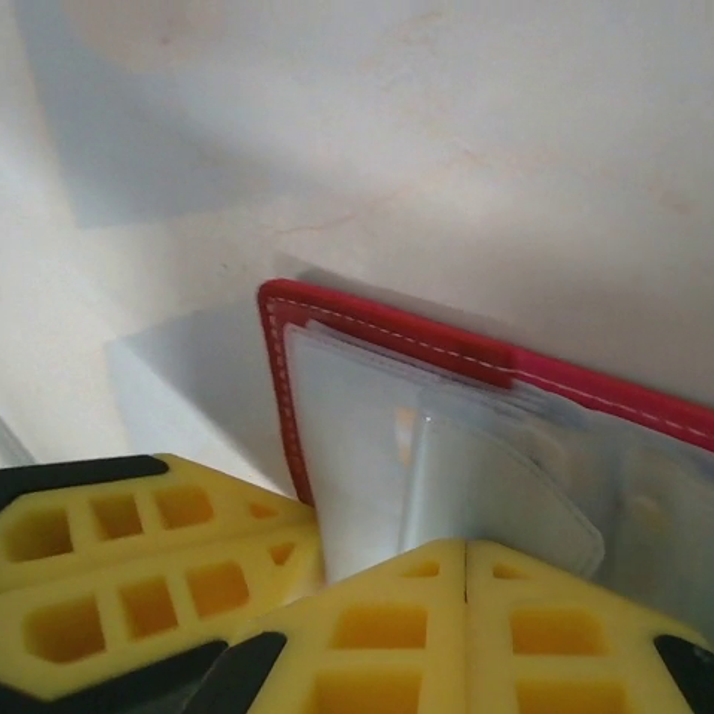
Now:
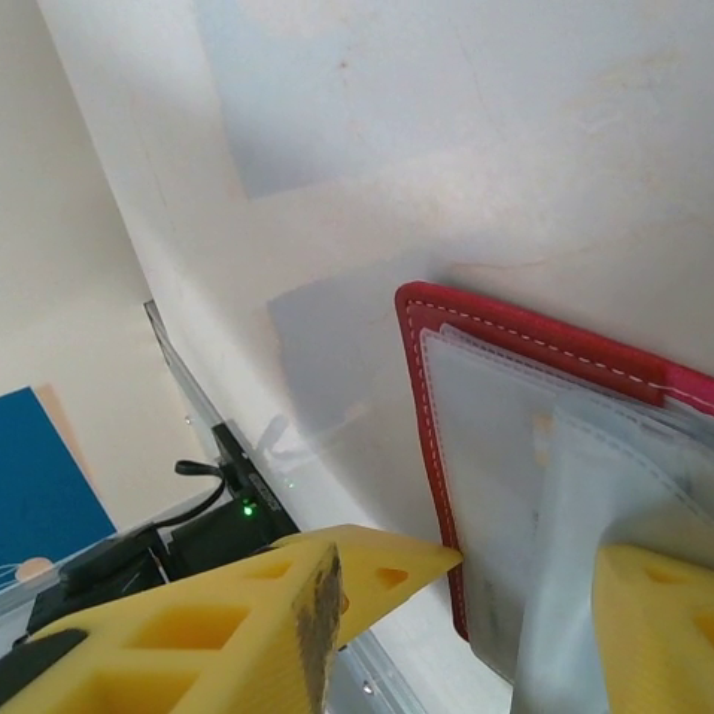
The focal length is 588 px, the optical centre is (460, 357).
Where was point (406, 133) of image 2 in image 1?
[225, 103]
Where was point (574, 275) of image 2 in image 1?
[378, 222]
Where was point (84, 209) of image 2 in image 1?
out of view
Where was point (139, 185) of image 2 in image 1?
out of view
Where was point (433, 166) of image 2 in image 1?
[251, 133]
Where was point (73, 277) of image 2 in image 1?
out of view
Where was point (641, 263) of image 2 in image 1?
[430, 201]
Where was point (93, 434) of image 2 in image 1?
out of view
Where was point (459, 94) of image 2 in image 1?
[273, 60]
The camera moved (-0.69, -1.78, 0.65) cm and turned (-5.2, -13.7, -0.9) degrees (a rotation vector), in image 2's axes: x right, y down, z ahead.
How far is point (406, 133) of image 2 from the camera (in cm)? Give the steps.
Match in image 1: (225, 103)
Lens distortion: small
With the camera's turn undone = (225, 103) rotated by (5.2, 13.7, 0.9) degrees = (374, 53)
Disparity in y = 53 − 133 = -80 px
Pixels from centre = 53 − 357 = -304 px
Depth = (focal length × move down − pixels from centre × move ahead) / disparity = (588 × (-1.78) − (-304) × 0.65) / (-80) = (-1046.64 − (-197.6)) / (-80) = -849.04 / (-80) = 10.6 cm
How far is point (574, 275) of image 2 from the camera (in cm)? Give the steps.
Match in image 1: (378, 222)
Lens distortion: small
With the camera's turn undone = (378, 222) rotated by (5.2, 13.7, 0.9) degrees = (522, 165)
Disparity in y = 165 − 275 = -110 px
Pixels from centre = 165 − 357 = -192 px
Depth = (focal length × move down − pixels from centre × move ahead) / disparity = (588 × (-1.78) − (-192) × 0.65) / (-110) = (-1046.64 − (-124.8)) / (-110) = -921.84 / (-110) = 8.4 cm
